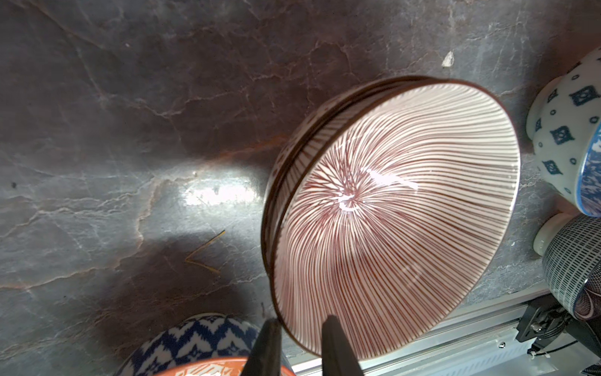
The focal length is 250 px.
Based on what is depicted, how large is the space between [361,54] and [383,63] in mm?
15

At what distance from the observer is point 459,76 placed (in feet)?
0.539

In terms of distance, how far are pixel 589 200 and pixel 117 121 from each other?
1.000ft

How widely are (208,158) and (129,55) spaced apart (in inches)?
2.10

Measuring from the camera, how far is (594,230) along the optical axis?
0.727ft

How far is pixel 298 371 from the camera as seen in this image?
239mm

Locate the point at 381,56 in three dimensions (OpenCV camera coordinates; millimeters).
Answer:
(46, -70, 143)

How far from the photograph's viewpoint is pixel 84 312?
151 mm

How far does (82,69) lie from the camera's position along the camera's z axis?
106 millimetres

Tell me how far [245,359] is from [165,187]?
0.091m

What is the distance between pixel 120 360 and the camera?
17.3 cm

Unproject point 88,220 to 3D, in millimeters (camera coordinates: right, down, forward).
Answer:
(-109, 15, 131)

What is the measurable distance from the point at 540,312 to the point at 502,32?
36.2cm

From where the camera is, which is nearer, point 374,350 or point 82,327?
point 374,350

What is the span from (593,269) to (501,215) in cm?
18.5

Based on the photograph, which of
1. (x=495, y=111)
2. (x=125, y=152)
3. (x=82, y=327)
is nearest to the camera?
(x=495, y=111)

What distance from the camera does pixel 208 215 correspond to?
150 millimetres

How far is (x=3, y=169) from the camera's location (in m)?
0.112

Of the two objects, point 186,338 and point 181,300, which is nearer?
point 186,338

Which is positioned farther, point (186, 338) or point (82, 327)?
point (82, 327)

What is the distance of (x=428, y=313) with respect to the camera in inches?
5.35

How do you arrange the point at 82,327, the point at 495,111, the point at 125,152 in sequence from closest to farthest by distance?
the point at 495,111, the point at 125,152, the point at 82,327

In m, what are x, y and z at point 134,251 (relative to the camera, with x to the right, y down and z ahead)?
(-0.094, 0.033, 0.145)
